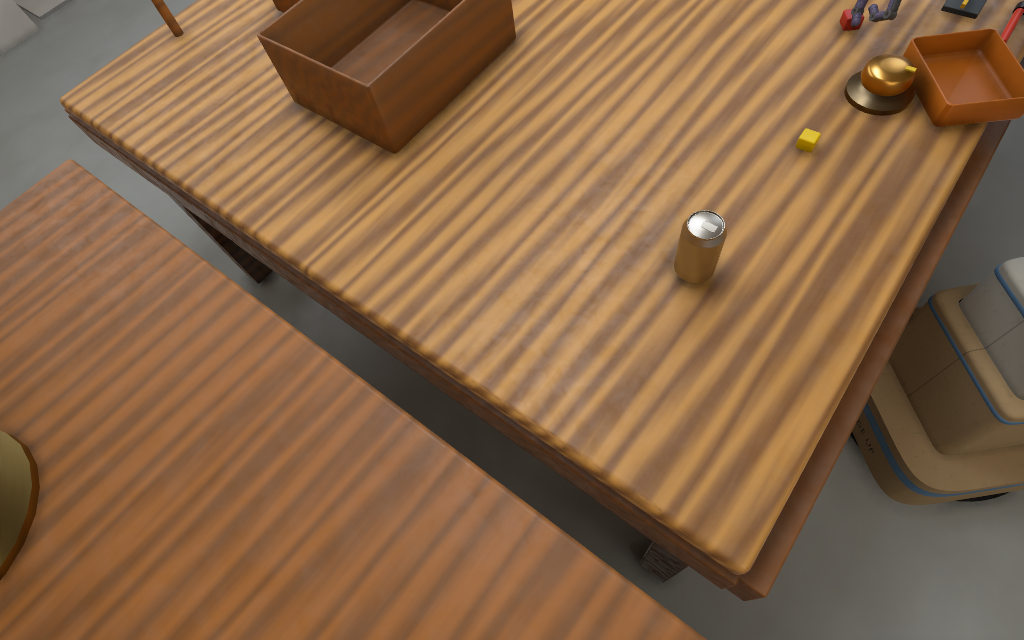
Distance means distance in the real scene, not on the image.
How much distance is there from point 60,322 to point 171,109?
62.6 cm

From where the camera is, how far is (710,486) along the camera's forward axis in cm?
82.5

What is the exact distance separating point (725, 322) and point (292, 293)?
1732 mm

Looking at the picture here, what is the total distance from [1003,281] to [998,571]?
2.694 feet

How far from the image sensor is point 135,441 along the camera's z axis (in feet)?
3.103

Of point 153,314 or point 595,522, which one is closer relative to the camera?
point 153,314

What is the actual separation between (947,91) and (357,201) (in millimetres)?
1210

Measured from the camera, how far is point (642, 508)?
33.25 inches

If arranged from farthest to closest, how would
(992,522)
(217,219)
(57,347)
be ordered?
(992,522) → (217,219) → (57,347)

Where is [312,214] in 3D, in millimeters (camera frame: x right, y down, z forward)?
(-419, -222, 1183)

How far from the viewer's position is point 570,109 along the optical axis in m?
1.236

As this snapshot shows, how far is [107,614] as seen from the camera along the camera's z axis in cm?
81.7

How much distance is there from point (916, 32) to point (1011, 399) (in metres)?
0.813

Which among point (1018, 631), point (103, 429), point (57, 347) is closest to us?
point (103, 429)

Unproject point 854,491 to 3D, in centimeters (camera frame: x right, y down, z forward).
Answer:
(97.0, 48.6, 159.4)

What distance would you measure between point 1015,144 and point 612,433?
7.392 feet

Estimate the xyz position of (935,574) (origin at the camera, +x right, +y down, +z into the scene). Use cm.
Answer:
(110.9, 66.7, 147.5)

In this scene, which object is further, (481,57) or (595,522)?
(595,522)

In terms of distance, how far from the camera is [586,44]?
1334 mm

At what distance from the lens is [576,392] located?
3.020ft

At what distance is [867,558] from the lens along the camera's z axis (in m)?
1.511

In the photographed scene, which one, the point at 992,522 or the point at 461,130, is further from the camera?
the point at 992,522

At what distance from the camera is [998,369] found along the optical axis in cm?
123.2
